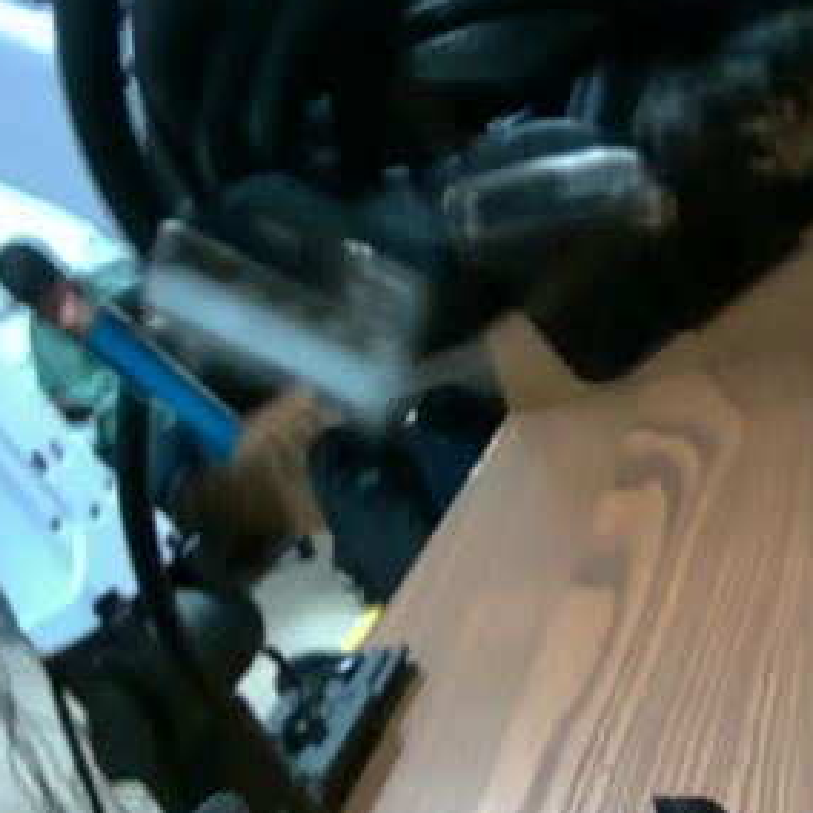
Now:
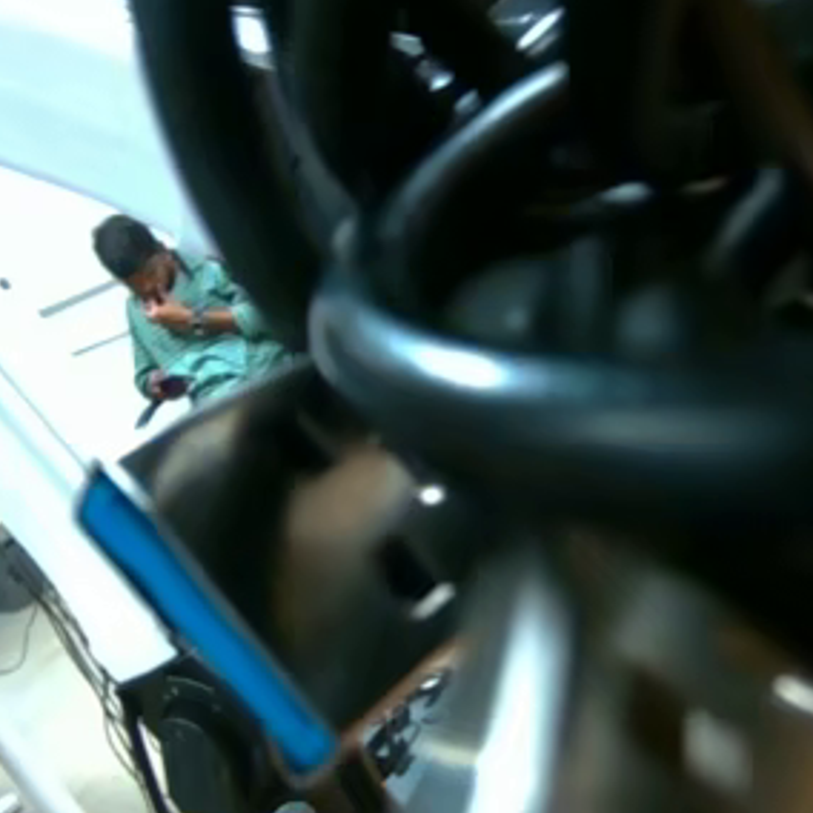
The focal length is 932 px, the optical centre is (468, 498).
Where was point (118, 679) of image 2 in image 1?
[44, 654]
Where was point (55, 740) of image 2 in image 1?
out of view
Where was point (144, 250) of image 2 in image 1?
[44, 279]
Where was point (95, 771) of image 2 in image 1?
[1, 806]
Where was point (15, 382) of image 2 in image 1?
out of view
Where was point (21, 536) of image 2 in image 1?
out of view
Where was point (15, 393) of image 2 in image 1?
out of view
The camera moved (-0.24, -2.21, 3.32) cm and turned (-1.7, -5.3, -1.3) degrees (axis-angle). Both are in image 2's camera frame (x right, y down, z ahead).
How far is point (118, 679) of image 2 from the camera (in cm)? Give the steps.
Match in image 1: (44, 654)
Lens distortion: small
Corrected for the turn = (44, 654) rotated by (1.7, 5.3, 1.3) degrees = (143, 612)
Parallax in y = 612 - 679 = -67 px
Pixels from centre = 612 - 498 = 114 px
Depth = (focal length × move down - pixels from centre × move ahead) / parallax = (932 × (-2.21) - 114 × 3.32) / (-67) = (-2059.72 - 378.48) / (-67) = -2438.2 / (-67) = 36.4 cm
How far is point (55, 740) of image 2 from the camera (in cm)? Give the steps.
Match in image 1: out of view, so can't triangulate
Depth ≈ 197.4 cm
